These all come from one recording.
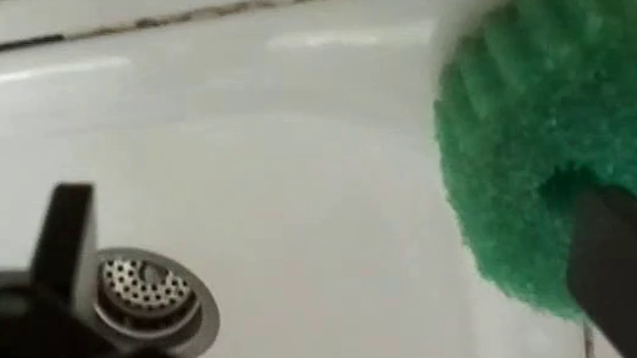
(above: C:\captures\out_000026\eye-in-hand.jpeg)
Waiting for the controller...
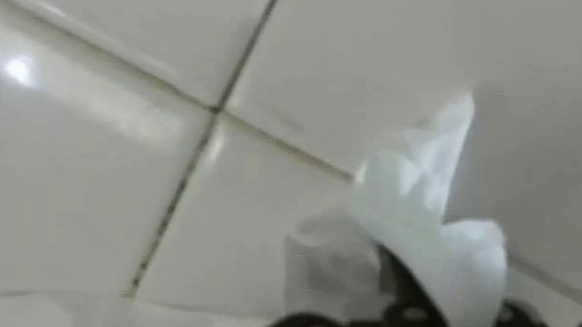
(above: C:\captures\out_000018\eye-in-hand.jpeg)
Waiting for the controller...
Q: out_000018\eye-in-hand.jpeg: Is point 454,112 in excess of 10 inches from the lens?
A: nope
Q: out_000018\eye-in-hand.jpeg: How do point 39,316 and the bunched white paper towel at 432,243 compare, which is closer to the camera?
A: From the camera's viewpoint, the closer of point 39,316 and the bunched white paper towel at 432,243 is the bunched white paper towel at 432,243.
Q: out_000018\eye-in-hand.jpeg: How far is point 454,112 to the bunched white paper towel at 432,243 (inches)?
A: Between point 454,112 and the bunched white paper towel at 432,243, the distance is 1.2 inches.
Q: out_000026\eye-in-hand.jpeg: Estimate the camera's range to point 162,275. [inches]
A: The z-distance from the camera to point 162,275 is 23.9 inches.
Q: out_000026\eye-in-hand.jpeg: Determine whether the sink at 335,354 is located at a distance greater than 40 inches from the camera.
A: nope
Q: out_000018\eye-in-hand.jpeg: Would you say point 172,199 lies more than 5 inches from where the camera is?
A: yep
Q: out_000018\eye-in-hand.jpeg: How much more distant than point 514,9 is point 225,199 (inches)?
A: The depth gap between point 514,9 and the farther point 225,199 is 1.0 inches.
